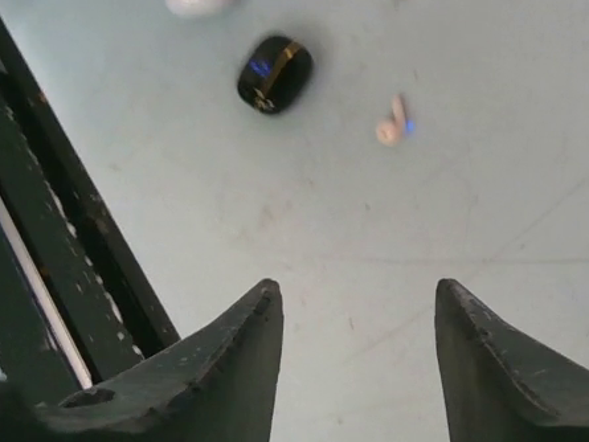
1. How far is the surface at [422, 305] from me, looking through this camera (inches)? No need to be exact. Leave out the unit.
14
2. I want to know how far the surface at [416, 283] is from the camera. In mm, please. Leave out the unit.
352
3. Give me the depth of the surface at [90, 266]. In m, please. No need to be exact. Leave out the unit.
0.46
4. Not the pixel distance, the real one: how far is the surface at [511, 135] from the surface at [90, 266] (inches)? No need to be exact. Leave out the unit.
13
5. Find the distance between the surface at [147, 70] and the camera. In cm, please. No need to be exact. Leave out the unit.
45
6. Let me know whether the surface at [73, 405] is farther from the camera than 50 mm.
yes
